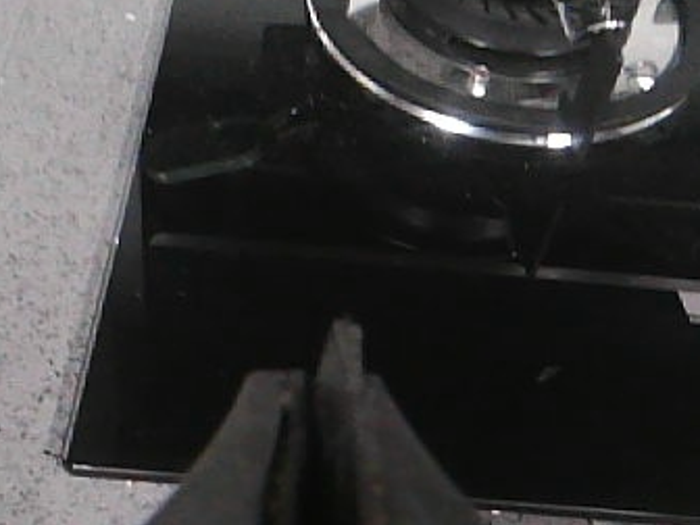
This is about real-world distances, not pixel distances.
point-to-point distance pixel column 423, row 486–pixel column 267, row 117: 32.0 cm
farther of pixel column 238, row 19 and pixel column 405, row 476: pixel column 238, row 19
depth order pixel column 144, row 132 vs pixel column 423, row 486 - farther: pixel column 144, row 132
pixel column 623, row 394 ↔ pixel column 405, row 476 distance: 25.9 cm
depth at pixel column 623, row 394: 33.3 cm
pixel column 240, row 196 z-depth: 37.0 cm
